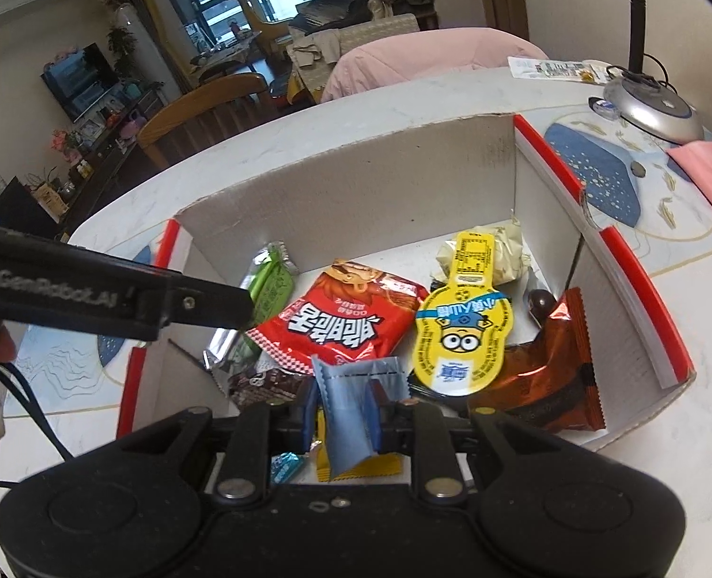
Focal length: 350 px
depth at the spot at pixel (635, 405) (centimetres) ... 13.1
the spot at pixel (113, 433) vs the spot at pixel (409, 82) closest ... spot at pixel (113, 433)
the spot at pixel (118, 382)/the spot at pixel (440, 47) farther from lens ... spot at pixel (440, 47)
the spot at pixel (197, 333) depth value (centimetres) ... 24.7
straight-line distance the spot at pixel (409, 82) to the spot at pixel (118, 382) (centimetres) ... 60.5
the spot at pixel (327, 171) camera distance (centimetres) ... 24.6
